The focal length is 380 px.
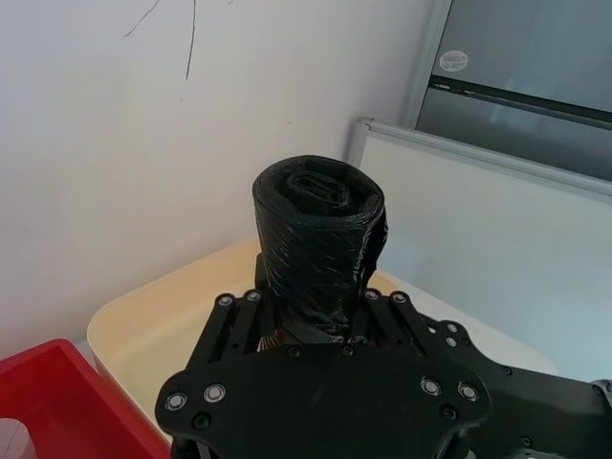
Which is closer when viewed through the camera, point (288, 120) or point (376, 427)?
point (376, 427)

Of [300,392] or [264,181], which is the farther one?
[264,181]

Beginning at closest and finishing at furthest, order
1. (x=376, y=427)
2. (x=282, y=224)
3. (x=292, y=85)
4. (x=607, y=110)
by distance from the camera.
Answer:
(x=376, y=427)
(x=282, y=224)
(x=292, y=85)
(x=607, y=110)

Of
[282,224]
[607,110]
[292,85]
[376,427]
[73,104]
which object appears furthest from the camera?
[607,110]

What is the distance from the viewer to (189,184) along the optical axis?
0.510m

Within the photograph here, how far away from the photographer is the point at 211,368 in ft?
0.363

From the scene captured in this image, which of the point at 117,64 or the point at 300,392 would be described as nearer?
the point at 300,392

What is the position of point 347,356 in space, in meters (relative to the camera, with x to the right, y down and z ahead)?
(0.013, 0.038, 0.114)

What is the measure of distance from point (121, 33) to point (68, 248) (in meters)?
0.233

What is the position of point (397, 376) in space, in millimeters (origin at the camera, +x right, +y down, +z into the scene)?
(26, 42, 107)

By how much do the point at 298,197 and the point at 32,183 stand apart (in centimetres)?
34.1

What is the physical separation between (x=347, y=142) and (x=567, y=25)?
21.42 inches

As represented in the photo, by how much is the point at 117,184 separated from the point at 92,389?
8.71 inches

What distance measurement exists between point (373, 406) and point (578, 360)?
33.49 inches

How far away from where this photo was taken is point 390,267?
89.3 cm

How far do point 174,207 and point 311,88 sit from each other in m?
0.311

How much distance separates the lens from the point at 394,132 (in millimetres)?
790

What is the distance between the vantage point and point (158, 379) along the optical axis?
47.0 centimetres

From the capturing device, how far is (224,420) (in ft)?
0.312

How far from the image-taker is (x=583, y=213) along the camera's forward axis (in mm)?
656

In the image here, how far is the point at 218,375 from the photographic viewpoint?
0.108 meters

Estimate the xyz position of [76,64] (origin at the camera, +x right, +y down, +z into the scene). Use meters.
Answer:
(-0.215, -0.156, 0.349)

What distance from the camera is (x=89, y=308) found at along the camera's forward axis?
18.35 inches
